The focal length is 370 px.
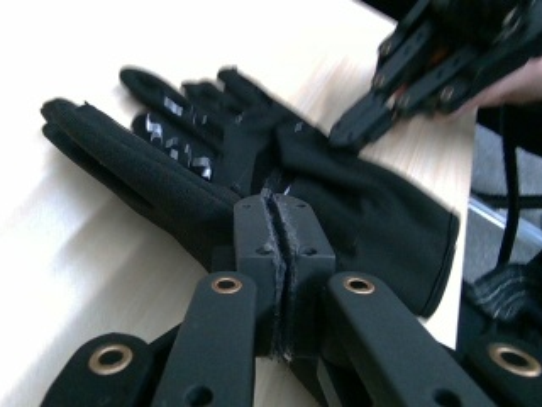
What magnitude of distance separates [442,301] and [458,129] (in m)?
0.178

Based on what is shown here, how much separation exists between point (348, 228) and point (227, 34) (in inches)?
7.63

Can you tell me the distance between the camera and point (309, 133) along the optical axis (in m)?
0.240

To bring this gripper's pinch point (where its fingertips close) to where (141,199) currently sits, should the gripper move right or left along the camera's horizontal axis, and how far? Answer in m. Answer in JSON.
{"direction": "left", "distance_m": 0.059}

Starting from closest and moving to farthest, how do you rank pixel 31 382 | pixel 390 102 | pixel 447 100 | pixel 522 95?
pixel 31 382
pixel 447 100
pixel 390 102
pixel 522 95

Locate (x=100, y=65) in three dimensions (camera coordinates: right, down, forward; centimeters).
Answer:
(-11.1, -9.0, 23.0)

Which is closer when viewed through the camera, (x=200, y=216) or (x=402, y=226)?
(x=200, y=216)

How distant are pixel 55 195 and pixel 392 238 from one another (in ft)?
0.589

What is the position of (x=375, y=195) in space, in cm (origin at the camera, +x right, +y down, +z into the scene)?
(6.0, -0.4, 22.0)

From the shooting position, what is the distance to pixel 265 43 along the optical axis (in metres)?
0.311

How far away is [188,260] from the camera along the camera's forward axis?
0.180 meters

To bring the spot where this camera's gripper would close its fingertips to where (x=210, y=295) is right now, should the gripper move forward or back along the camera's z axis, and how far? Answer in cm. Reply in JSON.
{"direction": "back", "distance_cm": 4.6}

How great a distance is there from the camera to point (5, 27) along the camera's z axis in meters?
0.218

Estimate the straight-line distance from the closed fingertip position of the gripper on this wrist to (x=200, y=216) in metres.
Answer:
0.043

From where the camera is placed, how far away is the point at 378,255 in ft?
0.678

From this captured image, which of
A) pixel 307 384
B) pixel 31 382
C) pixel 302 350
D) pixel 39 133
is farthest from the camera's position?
pixel 39 133

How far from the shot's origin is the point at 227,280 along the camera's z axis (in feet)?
0.242

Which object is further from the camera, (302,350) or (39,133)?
(39,133)

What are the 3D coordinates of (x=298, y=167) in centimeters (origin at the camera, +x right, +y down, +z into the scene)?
(1.6, -2.1, 21.6)

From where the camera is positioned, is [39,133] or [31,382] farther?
[39,133]

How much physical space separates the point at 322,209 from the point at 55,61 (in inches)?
7.39

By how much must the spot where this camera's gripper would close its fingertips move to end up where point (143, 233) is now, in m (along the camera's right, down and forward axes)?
(-0.063, 0.007, 0.065)

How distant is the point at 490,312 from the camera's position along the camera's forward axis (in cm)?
33.5

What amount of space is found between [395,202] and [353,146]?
0.042 metres

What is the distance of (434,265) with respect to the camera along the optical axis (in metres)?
0.212

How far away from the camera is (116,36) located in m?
0.251

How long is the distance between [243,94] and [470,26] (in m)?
0.134
